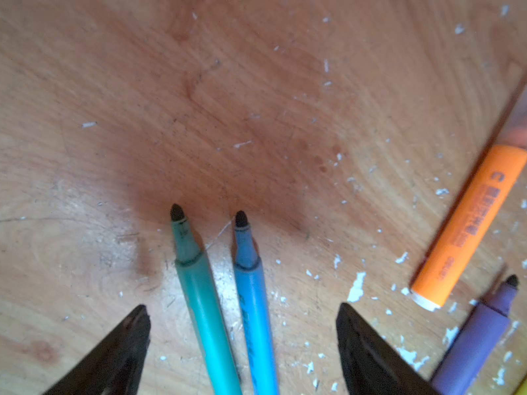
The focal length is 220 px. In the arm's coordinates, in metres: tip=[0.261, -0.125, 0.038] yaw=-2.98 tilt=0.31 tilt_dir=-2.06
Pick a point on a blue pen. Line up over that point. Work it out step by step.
Blue pen: pixel (247, 268)
Where the gripper would land: (227, 278)
Offset right in the picture ≈ 0.009 m
Offset up in the picture ≈ 0.012 m
Picture right, in the arm's axes = (cos(yaw), sin(yaw)) = (cos(-2.98), sin(-2.98)) = (-0.987, -0.161)
Picture up, in the arm's axes = (-sin(yaw), cos(yaw)) = (0.161, -0.987)
Move = offset right · picture right + offset up · picture up = 0.009 · (-0.987, -0.161) + 0.012 · (0.161, -0.987) = (-0.007, -0.013) m
Goal = tip + move = (0.261, -0.125) + (-0.007, -0.013) = (0.254, -0.138) m
Length of the move = √((-0.007)² + (-0.013)²) = 0.015 m
Lined up already (within 0.02 m)? 0.015 < 0.02, so yes
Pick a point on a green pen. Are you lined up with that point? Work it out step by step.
Green pen: pixel (192, 269)
Where the gripper would land: (227, 278)
Offset right in the picture ≈ -0.018 m
Offset up in the picture ≈ 0.015 m
Picture right, in the arm's axes = (cos(yaw), sin(yaw)) = (cos(-2.98), sin(-2.98)) = (-0.987, -0.161)
Picture up, in the arm's axes = (-sin(yaw), cos(yaw)) = (0.161, -0.987)
Move = offset right · picture right + offset up · picture up = -0.018 · (-0.987, -0.161) + 0.015 · (0.161, -0.987) = (0.020, -0.012) m
Goal = tip + move = (0.261, -0.125) + (0.020, -0.012) = (0.281, -0.137) m
Length of the move = √(0.020² + (-0.012)²) = 0.023 m
Lined up (within 0.02 m)? 0.023 ≥ 0.02, so no
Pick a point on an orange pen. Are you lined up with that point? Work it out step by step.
Orange pen: pixel (493, 180)
Where the gripper would land: (227, 278)
Offset right in the picture ≈ 0.148 m
Offset up in the picture ≈ 0.048 m
Picture right, in the arm's axes = (cos(yaw), sin(yaw)) = (cos(-2.98), sin(-2.98)) = (-0.987, -0.161)
Picture up, in the arm's axes = (-sin(yaw), cos(yaw)) = (0.161, -0.987)
Move = offset right · picture right + offset up · picture up = 0.148 · (-0.987, -0.161) + 0.048 · (0.161, -0.987) = (-0.138, -0.071) m
Goal = tip + move = (0.261, -0.125) + (-0.138, -0.071) = (0.123, -0.196) m
Length of the move = √((-0.138)² + (-0.071)²) = 0.155 m
Lined up (within 0.02 m)? 0.155 ≥ 0.02, so no
